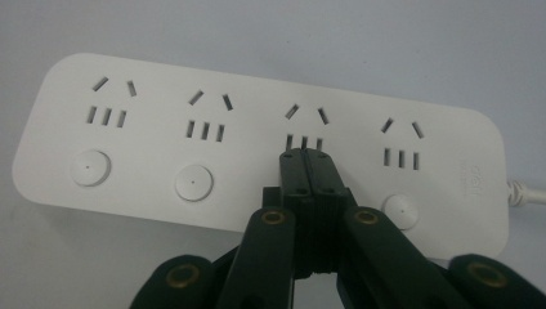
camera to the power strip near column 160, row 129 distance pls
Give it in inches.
Seen from the camera, the power strip near column 160, row 129 lies at a depth of 4.5 in.
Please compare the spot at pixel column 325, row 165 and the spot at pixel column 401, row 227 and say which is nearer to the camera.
Out of the spot at pixel column 325, row 165 and the spot at pixel column 401, row 227, closest to the camera is the spot at pixel column 325, row 165.
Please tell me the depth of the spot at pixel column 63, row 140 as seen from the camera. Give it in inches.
The distance between the lens and the spot at pixel column 63, row 140 is 4.4 in.
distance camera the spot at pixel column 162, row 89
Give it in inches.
The distance from the camera to the spot at pixel column 162, row 89 is 4.7 in.
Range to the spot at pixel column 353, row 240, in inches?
The spot at pixel column 353, row 240 lies at roughly 2.5 in from the camera.
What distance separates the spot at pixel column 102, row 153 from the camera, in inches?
In this image, the depth of the spot at pixel column 102, row 153 is roughly 4.4 in.
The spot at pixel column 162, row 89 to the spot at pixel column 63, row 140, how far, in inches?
The distance separating the spot at pixel column 162, row 89 and the spot at pixel column 63, row 140 is roughly 1.7 in.
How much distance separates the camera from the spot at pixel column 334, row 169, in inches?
In camera coordinates, the spot at pixel column 334, row 169 has a depth of 3.3 in.
